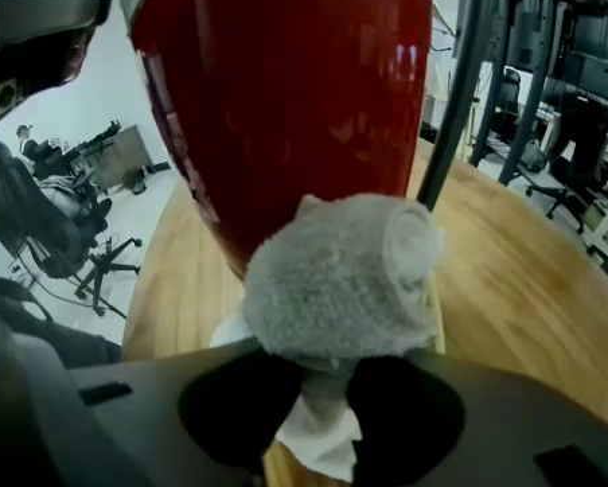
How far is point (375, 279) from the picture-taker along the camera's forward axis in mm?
70

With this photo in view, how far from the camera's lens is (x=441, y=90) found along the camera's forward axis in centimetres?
116.9

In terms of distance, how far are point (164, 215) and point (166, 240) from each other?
76mm

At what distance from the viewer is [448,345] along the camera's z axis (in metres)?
0.134

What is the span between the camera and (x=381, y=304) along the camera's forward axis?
71mm

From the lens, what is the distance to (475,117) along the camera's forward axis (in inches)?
46.78

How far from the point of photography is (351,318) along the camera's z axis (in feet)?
0.236

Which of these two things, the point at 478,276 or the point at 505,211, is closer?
the point at 478,276

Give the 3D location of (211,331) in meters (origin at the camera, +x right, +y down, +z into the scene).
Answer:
(-0.089, 0.085, 0.182)

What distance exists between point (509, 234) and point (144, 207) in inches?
104.20

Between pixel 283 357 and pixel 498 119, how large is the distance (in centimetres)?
308.6

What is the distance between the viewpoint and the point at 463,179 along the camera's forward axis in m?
0.286

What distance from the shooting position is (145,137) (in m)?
2.219

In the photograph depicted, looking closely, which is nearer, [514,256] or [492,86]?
[514,256]

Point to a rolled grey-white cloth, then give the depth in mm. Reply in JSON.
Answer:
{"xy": [340, 280], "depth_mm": 72}

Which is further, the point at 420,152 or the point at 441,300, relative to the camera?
the point at 420,152

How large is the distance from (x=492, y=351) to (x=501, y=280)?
83 mm

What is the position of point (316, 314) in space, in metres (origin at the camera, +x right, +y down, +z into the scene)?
(0.004, 0.027, 0.075)
